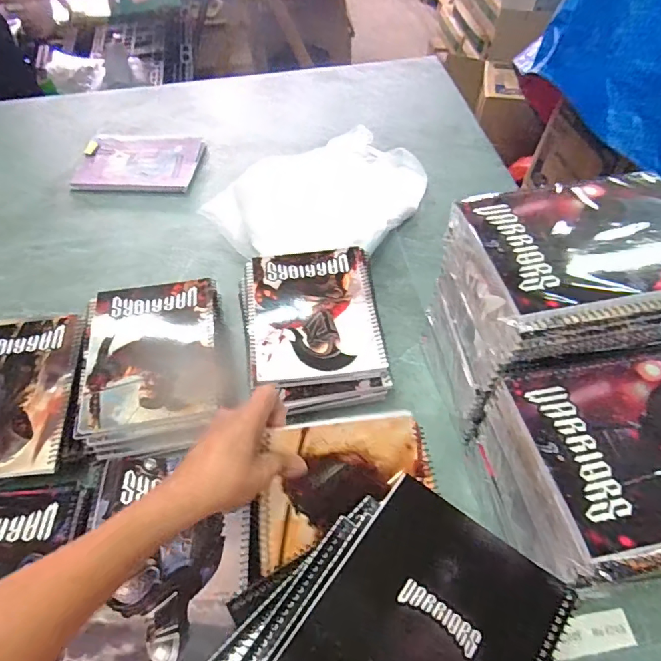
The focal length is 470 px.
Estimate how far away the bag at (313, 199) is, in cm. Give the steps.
Edges: (225, 238), (424, 169)
Physical span ≈ 34.6 cm
Span in pixels = sqrt((424 - 225)^2 + (238 - 169)^2) = 211 px
Depth = focal length * physical span / span in pixels = 470 * 34.6 / 211 = 77.1 cm
